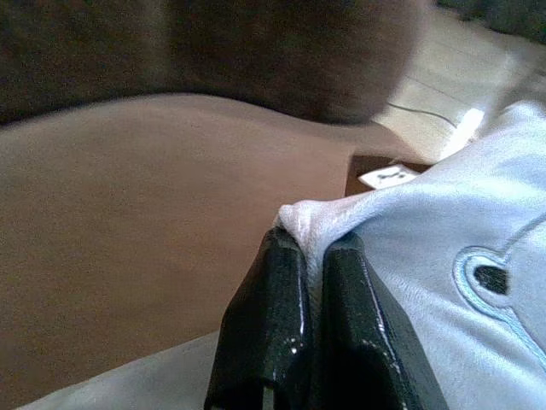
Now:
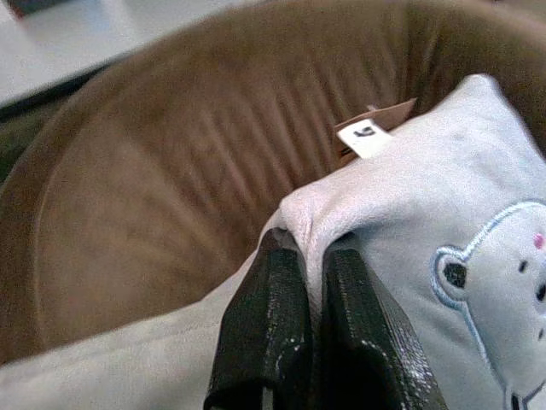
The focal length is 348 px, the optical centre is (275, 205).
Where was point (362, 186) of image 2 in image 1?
moved
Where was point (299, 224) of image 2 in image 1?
moved
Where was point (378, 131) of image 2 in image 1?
moved
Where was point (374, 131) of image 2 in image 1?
moved
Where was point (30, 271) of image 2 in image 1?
out of view
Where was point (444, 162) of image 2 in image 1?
moved
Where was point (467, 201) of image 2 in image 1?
moved
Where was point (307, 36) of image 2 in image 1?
out of view
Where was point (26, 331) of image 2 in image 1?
out of view
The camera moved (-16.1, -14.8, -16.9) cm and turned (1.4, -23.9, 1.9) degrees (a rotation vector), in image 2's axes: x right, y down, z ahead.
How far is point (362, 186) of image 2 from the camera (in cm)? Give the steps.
Match in image 1: it moved, so can't triangulate
Depth ≈ 10.1 cm
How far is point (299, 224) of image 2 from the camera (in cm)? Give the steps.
Match in image 1: it moved, so can't triangulate
Depth ≈ 8.7 cm
